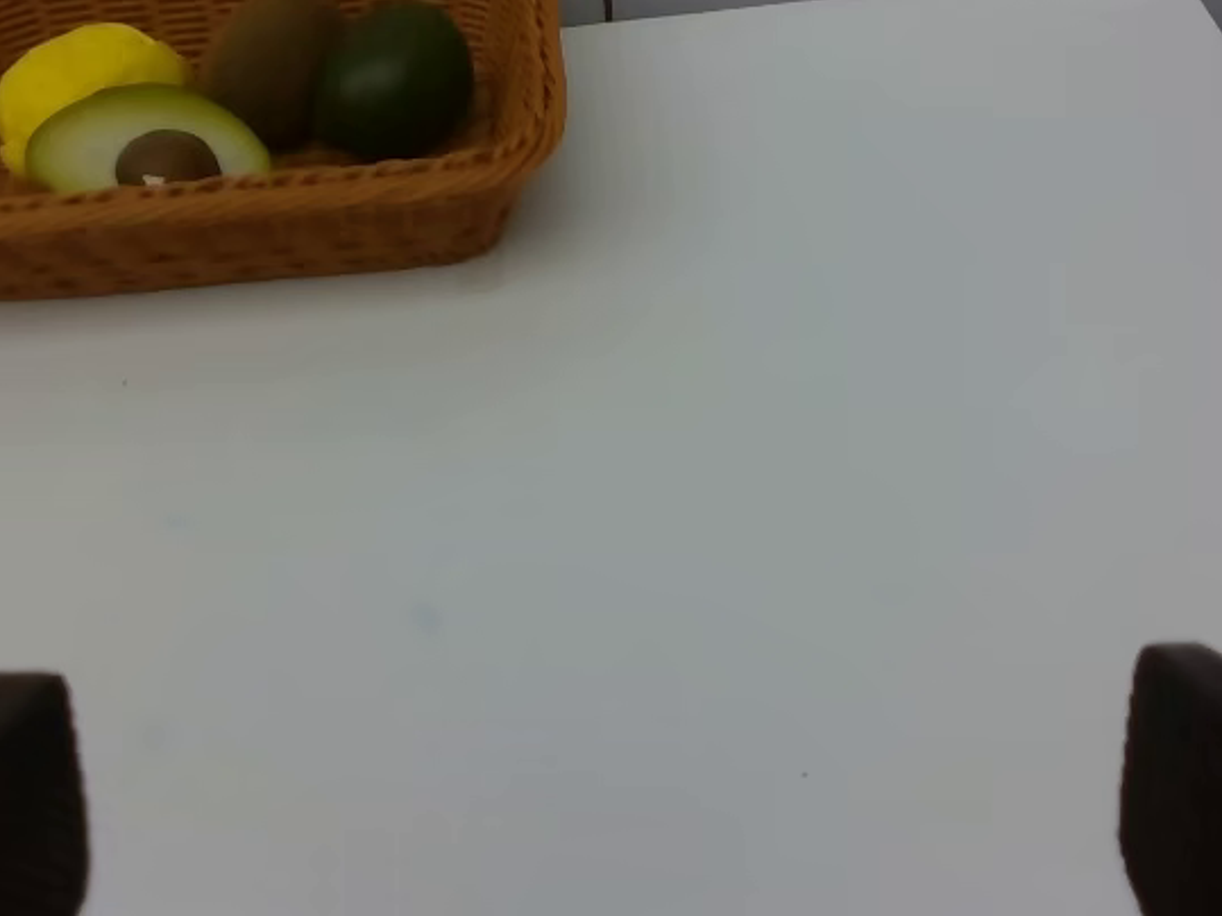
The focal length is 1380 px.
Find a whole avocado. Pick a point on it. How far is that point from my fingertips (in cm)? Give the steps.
Where the fingertips would meet: at (591, 717), depth ≈ 12.0 cm
Whole avocado: at (393, 94), depth ≈ 56.5 cm
Ahead = object depth − fingertip depth = 56.5 − 12.0 = 44.5 cm
Right of the fingertips ≈ -7.2 cm
Down from the fingertips ≈ -14.4 cm
Straight-line distance = √(ahead² + right² + down²) = √(44.5² + (-7.2)² + (-14.4)²) = 47.3 cm
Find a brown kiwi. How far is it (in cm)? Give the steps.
Location: (268, 53)
Opposite edges: (214, 42), (318, 73)
Apparent size = √((318 − 214)² + (73 − 42)²) = 109 px
True size ≈ 4.6 cm
Distance from the camera = focal length × true size / apparent size = 1380 × 4.6 / 109 = 58.2 cm
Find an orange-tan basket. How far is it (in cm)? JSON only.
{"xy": [5, 252], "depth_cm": 52.0}
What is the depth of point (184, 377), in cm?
52.7
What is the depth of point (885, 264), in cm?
54.1
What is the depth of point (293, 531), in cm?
47.4
